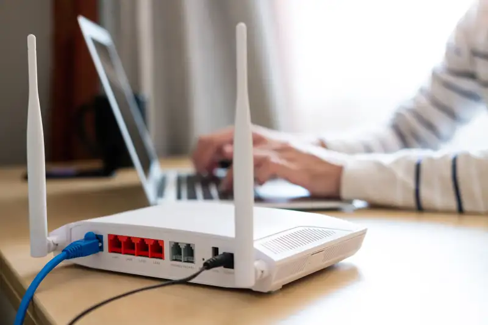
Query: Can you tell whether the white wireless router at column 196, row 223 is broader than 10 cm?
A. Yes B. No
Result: A
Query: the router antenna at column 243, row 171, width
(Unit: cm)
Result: 1.2 cm
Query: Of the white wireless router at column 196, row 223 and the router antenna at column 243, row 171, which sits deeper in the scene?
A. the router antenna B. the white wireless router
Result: B
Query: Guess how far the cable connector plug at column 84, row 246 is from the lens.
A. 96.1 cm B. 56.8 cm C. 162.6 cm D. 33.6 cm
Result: B
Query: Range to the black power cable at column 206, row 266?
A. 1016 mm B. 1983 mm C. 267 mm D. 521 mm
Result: D
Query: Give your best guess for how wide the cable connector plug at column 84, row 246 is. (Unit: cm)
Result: 1.3 cm
